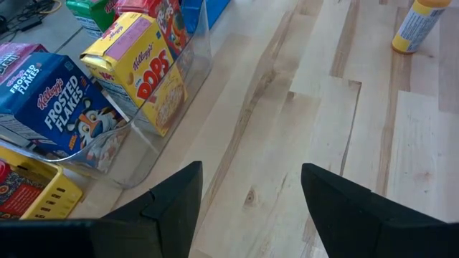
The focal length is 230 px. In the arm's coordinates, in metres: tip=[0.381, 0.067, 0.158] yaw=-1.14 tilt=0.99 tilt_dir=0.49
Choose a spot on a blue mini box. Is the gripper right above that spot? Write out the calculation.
Blue mini box: pixel (58, 112)
Where the gripper would land: (256, 239)
Error right in the image ≈ -0.177 m
Error up in the image ≈ 0.090 m
Image right, in the arm's axes = (cos(yaw), sin(yaw)) = (cos(-1.14), sin(-1.14)) = (0.418, -0.909)
Image up, in the arm's axes = (-sin(yaw), cos(yaw)) = (0.909, 0.418)
Move = error right · image right + error up · image up = -0.177 · (0.418, -0.909) + 0.090 · (0.909, 0.418) = (0.008, 0.199) m
New position = tip + move = (0.381, 0.067) + (0.008, 0.199) = (0.389, 0.266) m
Distance to move = √(0.008² + 0.199²) = 0.199 m
Lined up (within 0.02 m)? 0.199 ≥ 0.02, so no
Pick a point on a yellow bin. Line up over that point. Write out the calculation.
Yellow bin: pixel (56, 201)
Where the gripper would land: (256, 239)
Error right in the image ≈ -0.204 m
Error up in the image ≈ 0.032 m
Image right, in the arm's axes = (cos(yaw), sin(yaw)) = (cos(-1.14), sin(-1.14)) = (0.418, -0.909)
Image up, in the arm's axes = (-sin(yaw), cos(yaw)) = (0.909, 0.418)
Move = error right · image right + error up · image up = -0.204 · (0.418, -0.909) + 0.032 · (0.909, 0.418) = (-0.056, 0.199) m
New position = tip + move = (0.381, 0.067) + (-0.056, 0.199) = (0.325, 0.266) m
Distance to move = √((-0.056)² + 0.199²) = 0.207 m
Already lined up (within 0.02 m)? 0.207 ≥ 0.02, so no
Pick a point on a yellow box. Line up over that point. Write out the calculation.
Yellow box: pixel (128, 60)
Where the gripper would land: (256, 239)
Error right in the image ≈ -0.108 m
Error up in the image ≈ 0.127 m
Image right, in the arm's axes = (cos(yaw), sin(yaw)) = (cos(-1.14), sin(-1.14)) = (0.418, -0.909)
Image up, in the arm's axes = (-sin(yaw), cos(yaw)) = (0.909, 0.418)
Move = error right · image right + error up · image up = -0.108 · (0.418, -0.909) + 0.127 · (0.909, 0.418) = (0.070, 0.151) m
New position = tip + move = (0.381, 0.067) + (0.070, 0.151) = (0.451, 0.218) m
Distance to move = √(0.070² + 0.151²) = 0.166 m
Already lined up (within 0.02 m)? 0.166 ≥ 0.02, so no
